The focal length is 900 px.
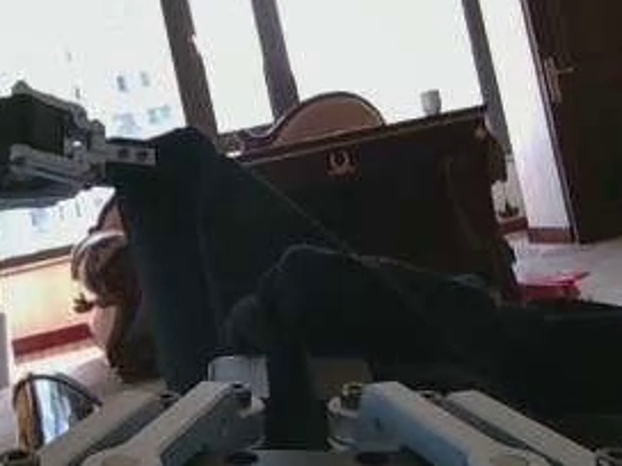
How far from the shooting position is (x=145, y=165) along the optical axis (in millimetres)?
456

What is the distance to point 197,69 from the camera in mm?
5123

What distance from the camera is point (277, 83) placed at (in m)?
5.286

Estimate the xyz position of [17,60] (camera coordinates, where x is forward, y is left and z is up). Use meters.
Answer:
(4.751, 1.608, 0.946)

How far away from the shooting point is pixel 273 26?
5.267m

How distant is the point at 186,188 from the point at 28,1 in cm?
476.7

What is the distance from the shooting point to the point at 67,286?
4628 millimetres

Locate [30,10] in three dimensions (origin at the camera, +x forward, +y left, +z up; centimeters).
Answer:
(480.0, 155.3, 123.8)

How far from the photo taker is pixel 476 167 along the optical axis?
10.759ft

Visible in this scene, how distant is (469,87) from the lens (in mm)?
5666

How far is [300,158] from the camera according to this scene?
3.028 metres

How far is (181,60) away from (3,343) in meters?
1.989

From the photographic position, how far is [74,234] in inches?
185.90

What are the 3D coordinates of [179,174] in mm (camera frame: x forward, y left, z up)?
(459, 68, 30)
